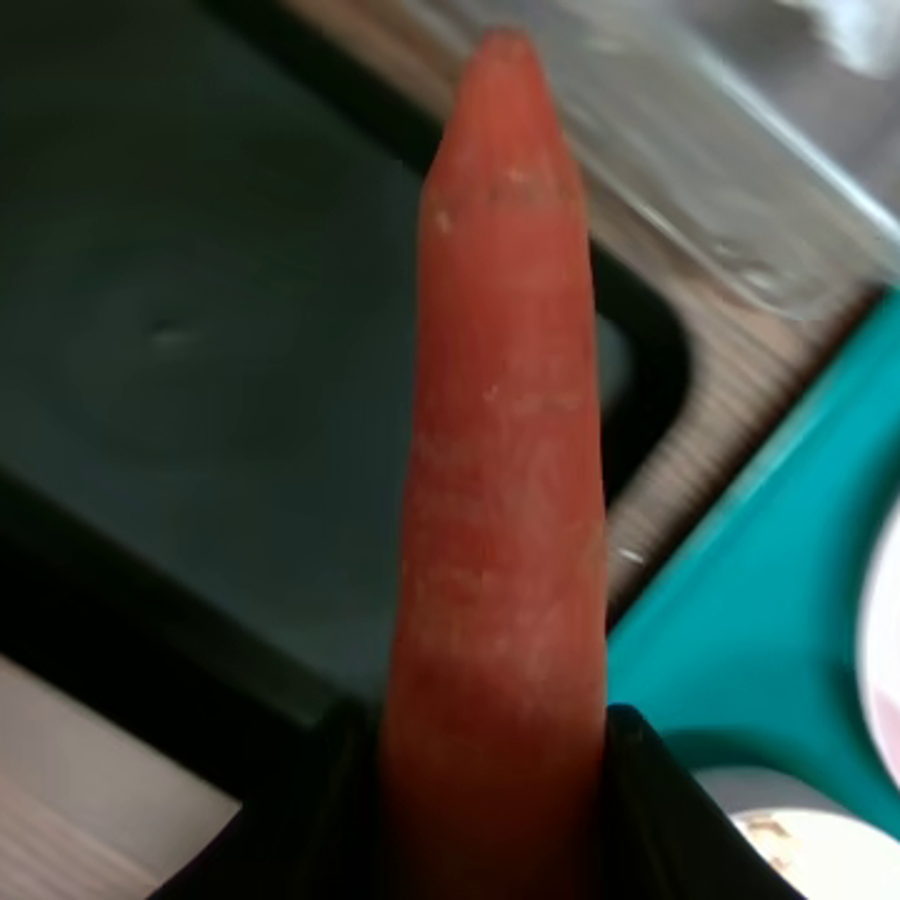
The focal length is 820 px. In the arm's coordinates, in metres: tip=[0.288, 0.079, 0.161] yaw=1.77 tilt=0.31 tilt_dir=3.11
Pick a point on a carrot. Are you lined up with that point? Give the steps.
Carrot: at (491, 746)
Going straight down, the gripper lands at: (477, 739)
Offset right in the picture ≈ -0.001 m
Offset up in the picture ≈ 0.011 m
Picture right, in the arm's axes = (cos(yaw), sin(yaw)) = (cos(1.77), sin(1.77)) = (-0.198, 0.980)
Picture up, in the arm's axes = (-sin(yaw), cos(yaw)) = (-0.980, -0.198)
Move = offset right × picture right + offset up × picture up = -0.001 × (-0.198, 0.980) + 0.011 × (-0.980, -0.198) = (-0.011, -0.003) m
Goal = tip + move = (0.288, 0.079) + (-0.011, -0.003) = (0.277, 0.076) m
Distance to move = √((-0.011)² + (-0.003)²) = 0.011 m
Lined up (within 0.02 m)? 0.011 < 0.02, so yes
